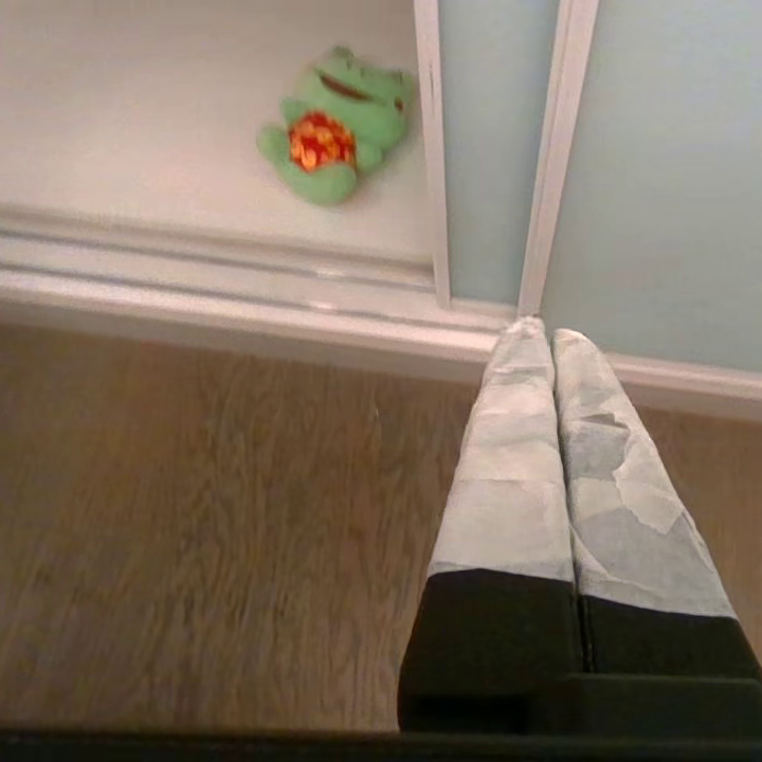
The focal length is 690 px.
- Can I get the width of the frog @ x=345, y=109?
- 6.4 inches
